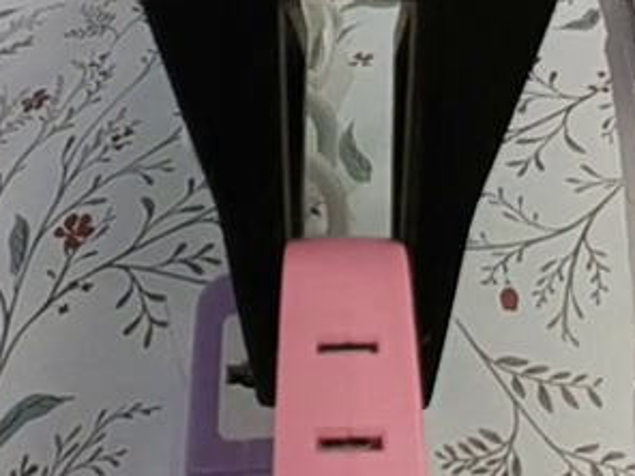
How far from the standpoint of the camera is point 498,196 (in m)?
0.236

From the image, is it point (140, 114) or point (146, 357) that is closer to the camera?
point (146, 357)

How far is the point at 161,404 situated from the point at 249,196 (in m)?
0.117

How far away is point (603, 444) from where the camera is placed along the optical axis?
17.5 centimetres

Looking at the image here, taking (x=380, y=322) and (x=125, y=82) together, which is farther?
(x=125, y=82)

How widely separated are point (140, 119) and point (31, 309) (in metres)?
0.094

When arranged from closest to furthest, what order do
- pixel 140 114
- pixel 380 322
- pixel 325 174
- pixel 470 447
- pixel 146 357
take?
pixel 380 322, pixel 470 447, pixel 146 357, pixel 325 174, pixel 140 114

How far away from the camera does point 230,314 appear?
178mm

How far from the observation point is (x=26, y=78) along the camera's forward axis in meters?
0.314

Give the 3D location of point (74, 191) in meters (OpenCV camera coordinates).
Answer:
(-0.090, -0.017, 0.259)

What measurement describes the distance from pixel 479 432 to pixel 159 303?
10.3cm

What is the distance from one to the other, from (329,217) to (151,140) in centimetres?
8.2

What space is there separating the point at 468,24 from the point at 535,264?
0.460 feet

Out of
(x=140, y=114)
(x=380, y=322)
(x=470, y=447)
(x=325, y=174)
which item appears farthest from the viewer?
(x=140, y=114)

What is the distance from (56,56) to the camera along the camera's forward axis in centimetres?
32.2

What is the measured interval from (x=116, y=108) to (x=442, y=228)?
0.220 m

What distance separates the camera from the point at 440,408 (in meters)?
0.189

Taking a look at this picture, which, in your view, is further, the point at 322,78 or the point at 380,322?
the point at 322,78

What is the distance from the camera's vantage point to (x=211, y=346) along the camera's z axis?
17.3 centimetres

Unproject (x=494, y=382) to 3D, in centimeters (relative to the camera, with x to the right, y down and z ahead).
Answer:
(4.8, 3.9, 19.2)

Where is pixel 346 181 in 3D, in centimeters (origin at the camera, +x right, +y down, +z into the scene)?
(1.0, -1.9, 24.8)

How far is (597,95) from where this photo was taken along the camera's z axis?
26.5 cm

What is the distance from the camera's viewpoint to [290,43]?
0.100 m
